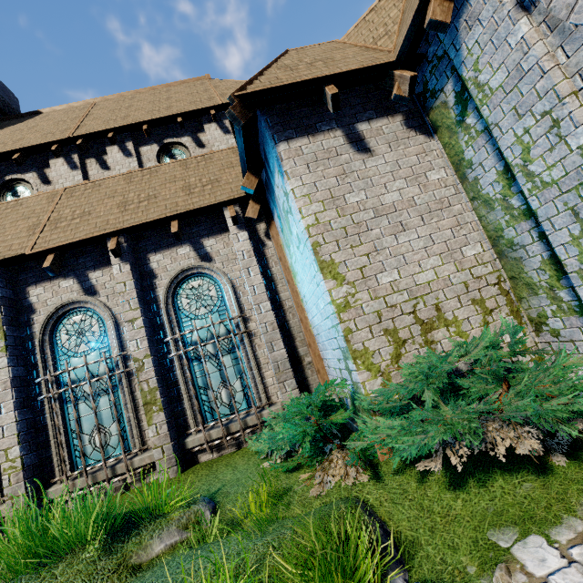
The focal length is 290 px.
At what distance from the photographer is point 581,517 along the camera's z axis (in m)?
2.31

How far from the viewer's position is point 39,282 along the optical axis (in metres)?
7.40

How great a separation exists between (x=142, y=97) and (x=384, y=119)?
14.5m

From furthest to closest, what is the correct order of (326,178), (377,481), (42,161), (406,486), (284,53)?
(42,161), (284,53), (326,178), (377,481), (406,486)

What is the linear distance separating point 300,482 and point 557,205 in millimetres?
5183

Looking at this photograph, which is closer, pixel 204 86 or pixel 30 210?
pixel 30 210

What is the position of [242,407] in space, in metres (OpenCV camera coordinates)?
(-1.19, 2.84, 7.12)

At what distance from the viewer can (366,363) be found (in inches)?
177

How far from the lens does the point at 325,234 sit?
4926 mm

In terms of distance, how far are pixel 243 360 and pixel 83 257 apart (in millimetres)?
4982

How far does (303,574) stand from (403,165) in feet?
19.0

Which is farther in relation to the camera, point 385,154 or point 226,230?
point 226,230

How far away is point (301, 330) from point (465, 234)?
423 centimetres

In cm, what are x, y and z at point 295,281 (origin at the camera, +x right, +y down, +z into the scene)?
(11, -25, 754)

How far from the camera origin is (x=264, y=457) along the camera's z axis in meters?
5.71

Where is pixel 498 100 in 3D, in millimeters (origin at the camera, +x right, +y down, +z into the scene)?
(2806, -2584, 3947)

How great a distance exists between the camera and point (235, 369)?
731cm

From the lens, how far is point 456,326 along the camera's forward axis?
15.5 feet

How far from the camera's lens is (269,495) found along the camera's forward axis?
444 cm

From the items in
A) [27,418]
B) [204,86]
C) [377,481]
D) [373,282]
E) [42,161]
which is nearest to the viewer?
[377,481]

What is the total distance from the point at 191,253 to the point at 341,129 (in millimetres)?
4757

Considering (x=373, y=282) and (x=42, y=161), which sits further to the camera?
(x=42, y=161)

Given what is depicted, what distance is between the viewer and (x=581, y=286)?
365cm
